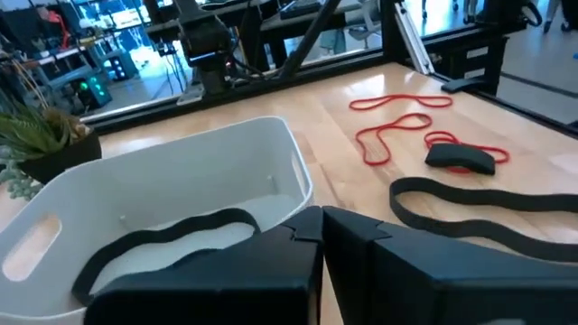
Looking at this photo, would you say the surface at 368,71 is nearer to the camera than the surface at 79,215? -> no
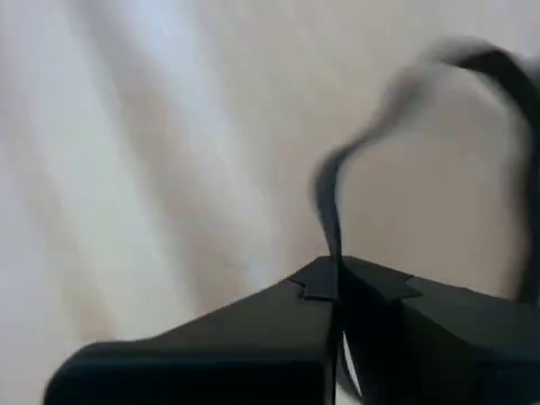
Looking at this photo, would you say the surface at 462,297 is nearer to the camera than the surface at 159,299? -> yes
